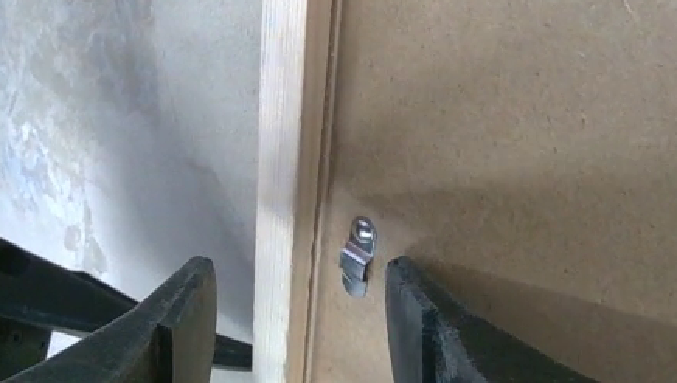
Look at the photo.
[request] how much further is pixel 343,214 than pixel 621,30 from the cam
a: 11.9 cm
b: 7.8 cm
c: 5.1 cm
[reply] c
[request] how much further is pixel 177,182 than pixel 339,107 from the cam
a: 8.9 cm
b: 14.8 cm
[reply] a
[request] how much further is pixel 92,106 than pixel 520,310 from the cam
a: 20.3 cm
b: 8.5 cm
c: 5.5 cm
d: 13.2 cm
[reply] d
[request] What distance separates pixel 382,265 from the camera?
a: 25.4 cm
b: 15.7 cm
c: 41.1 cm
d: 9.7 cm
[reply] b
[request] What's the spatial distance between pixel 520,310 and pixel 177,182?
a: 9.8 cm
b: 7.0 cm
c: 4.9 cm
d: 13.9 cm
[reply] d
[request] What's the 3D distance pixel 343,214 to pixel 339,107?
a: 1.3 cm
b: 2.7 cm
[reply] b
